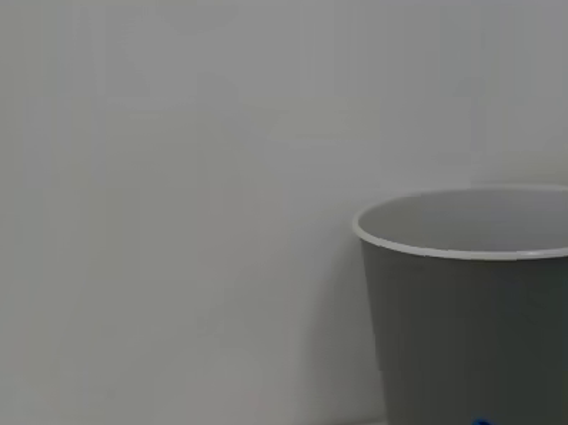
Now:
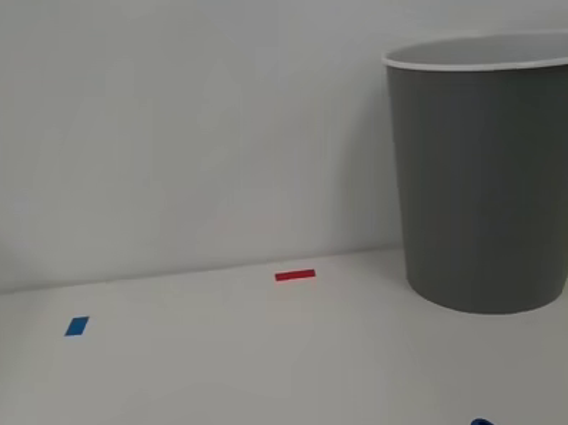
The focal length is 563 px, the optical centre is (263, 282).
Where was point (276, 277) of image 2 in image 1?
out of view
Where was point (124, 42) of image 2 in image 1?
[48, 206]
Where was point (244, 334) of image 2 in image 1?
out of view
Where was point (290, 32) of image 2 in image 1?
[244, 191]
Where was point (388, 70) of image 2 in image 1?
[362, 243]
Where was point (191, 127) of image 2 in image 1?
[131, 298]
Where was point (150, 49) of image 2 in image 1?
[79, 213]
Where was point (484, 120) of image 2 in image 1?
[486, 312]
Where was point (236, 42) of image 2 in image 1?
[181, 203]
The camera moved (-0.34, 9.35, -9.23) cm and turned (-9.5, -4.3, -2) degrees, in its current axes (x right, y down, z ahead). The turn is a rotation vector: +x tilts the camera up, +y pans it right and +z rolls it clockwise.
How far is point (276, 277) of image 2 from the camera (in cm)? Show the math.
In image 1: out of view, so can't triangulate
Depth by eye ≈ 65.7 cm
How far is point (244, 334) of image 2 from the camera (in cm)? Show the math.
In image 1: out of view, so can't triangulate
Depth by eye ≈ 55.5 cm
